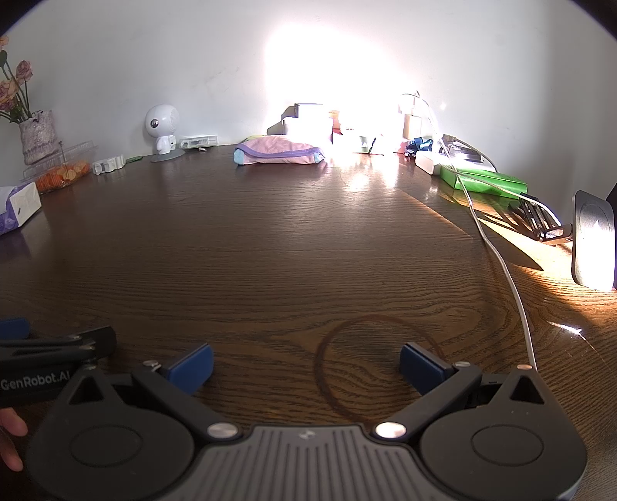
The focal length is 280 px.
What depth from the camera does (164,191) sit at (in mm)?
364

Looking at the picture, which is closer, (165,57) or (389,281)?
(389,281)

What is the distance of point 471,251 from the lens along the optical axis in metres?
0.235

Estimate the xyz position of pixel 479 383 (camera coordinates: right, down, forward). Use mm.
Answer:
(56, 33, 75)

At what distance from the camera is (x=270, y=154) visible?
424mm

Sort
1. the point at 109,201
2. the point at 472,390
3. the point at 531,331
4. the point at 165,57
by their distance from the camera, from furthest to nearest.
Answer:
the point at 165,57, the point at 109,201, the point at 531,331, the point at 472,390

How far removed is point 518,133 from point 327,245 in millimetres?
658

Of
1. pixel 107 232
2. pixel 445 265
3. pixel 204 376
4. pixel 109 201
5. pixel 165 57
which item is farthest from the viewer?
pixel 165 57

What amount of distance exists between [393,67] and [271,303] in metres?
0.587

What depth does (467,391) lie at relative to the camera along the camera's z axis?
7.1cm

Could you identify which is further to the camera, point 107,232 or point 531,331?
point 107,232

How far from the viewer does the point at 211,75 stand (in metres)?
0.504

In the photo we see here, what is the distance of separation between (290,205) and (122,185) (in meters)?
0.345

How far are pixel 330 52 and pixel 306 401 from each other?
2.090 feet

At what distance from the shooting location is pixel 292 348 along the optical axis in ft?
0.506

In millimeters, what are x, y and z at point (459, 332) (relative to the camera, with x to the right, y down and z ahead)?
(97, 33, 160)

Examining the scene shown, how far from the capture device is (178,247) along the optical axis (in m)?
0.239

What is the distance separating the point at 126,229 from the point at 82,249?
5.8cm

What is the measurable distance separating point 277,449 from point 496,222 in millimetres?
354

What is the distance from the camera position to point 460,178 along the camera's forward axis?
0.352m

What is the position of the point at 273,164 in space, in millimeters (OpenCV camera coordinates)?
(-52, -189, 439)

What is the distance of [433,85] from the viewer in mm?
477

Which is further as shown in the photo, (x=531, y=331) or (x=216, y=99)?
(x=216, y=99)
